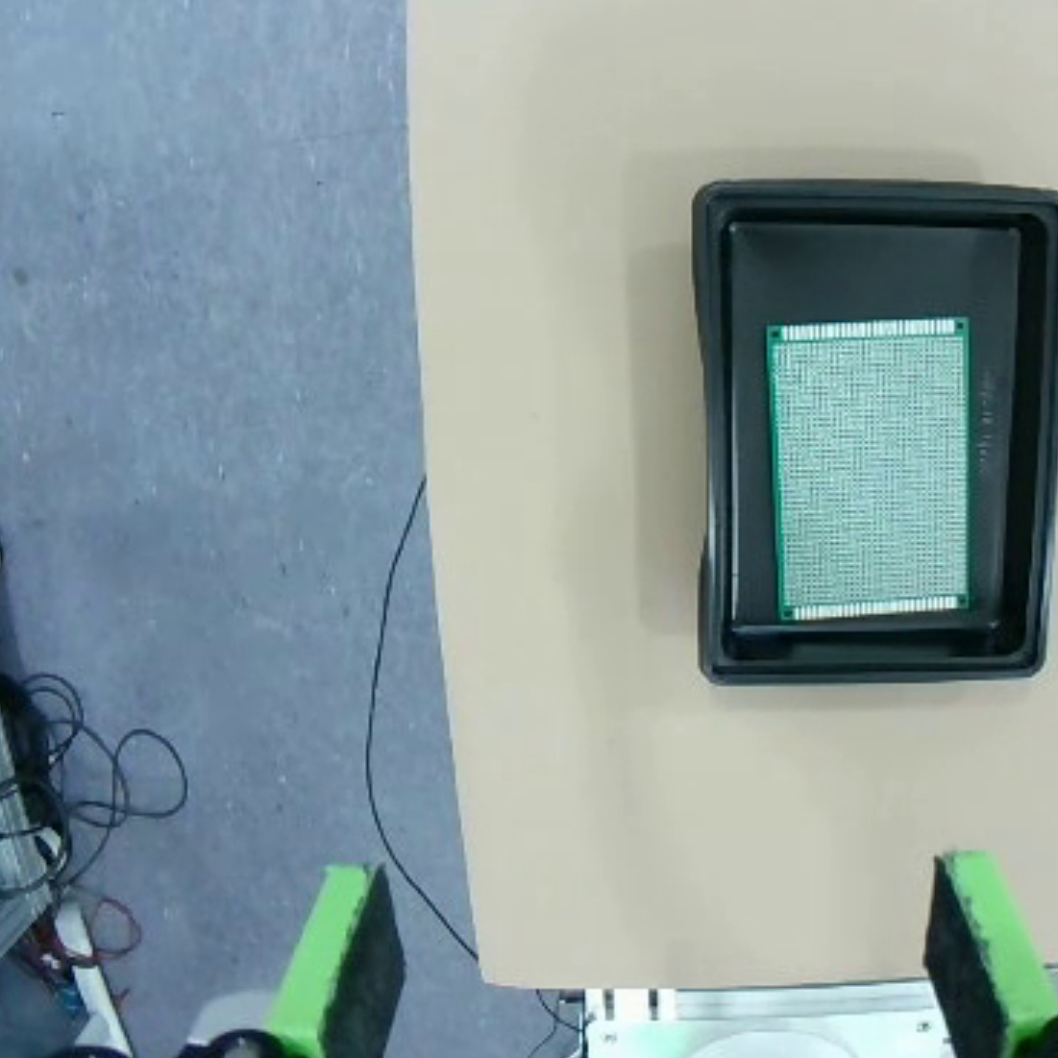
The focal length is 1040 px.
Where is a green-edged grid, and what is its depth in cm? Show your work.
Pixel: (872, 393)
Opposite edges: (867, 320), (881, 614)
Size in pixels = √((881 − 867)² + (614 − 320)²) = 294 px
Physical size ≈ 11.9 cm
Depth = focal length × physical size ÷ size in pixels = 1040 × 11.9 ÷ 294 = 42.1 cm
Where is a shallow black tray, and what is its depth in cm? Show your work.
Pixel: (788, 249)
Opposite edges: (880, 183), (880, 678)
Size in pixels = 678 − 183 = 495 px
Physical size ≈ 18.8 cm
Depth = focal length × physical size ÷ size in pixels = 1040 × 18.8 ÷ 495 = 39.5 cm
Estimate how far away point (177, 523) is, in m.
1.305
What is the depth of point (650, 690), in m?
0.434
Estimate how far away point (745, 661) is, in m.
0.402
